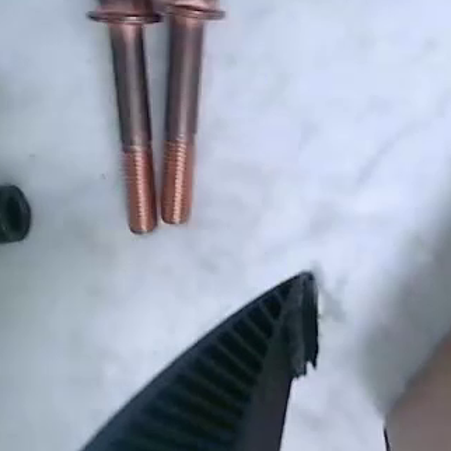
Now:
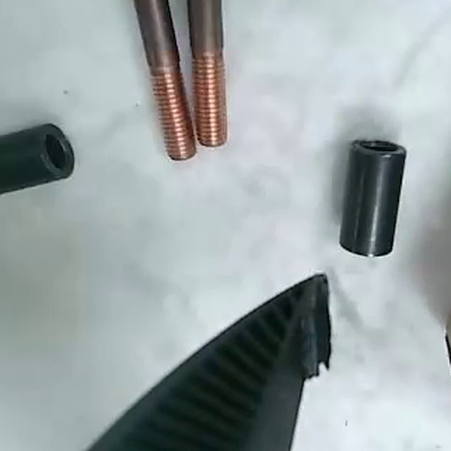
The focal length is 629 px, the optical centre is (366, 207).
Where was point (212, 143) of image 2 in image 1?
[173, 220]
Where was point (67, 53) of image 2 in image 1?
[41, 122]
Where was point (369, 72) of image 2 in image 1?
[331, 171]
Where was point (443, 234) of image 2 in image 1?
[386, 328]
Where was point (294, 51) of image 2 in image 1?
[263, 144]
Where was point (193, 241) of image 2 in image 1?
[141, 313]
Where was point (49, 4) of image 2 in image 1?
[30, 75]
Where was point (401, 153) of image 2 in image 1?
moved
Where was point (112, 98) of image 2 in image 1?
[79, 169]
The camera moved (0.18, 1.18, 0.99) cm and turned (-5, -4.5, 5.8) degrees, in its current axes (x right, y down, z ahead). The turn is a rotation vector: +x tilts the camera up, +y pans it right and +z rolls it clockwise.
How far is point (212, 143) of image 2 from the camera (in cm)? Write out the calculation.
In image 1: (173, 220)
Lens distortion: small
Corrected for the turn = (173, 220) rotated by (5, 4.5, -5.8) degrees = (225, 182)
Shift in y = 182 - 143 = 39 px
Pixels from centre = 182 - 207 = -25 px
Depth = (focal length * move down - pixels from centre * move ahead) / shift = (629 * 1.18 - (-25) * 0.99) / 39 = (742.22 - (-24.75)) / 39 = 766.97 / 39 = 19.7 cm
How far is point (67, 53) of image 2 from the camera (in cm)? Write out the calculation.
In image 1: (41, 122)
Lens distortion: small
Corrected for the turn = (41, 122) rotated by (5, 4.5, -5.8) degrees = (88, 100)
Shift in y = 100 - 53 = 47 px
Pixels from centre = 100 - 207 = -107 px
Depth = (focal length * move down - pixels from centre * move ahead) / shift = (629 * 1.18 - (-107) * 0.99) / 47 = (742.22 - (-105.93)) / 47 = 848.15 / 47 = 18.0 cm
